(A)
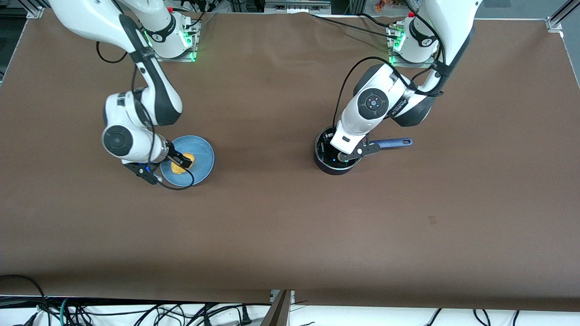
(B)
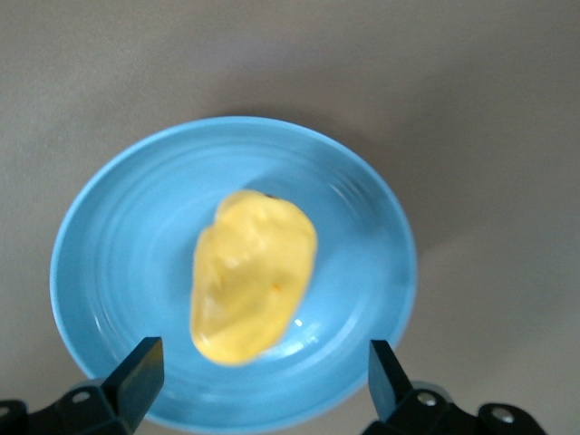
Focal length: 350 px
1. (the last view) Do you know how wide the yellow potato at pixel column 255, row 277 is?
5.5 cm or so.
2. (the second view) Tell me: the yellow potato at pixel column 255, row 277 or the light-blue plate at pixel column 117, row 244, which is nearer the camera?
The yellow potato sits closer.
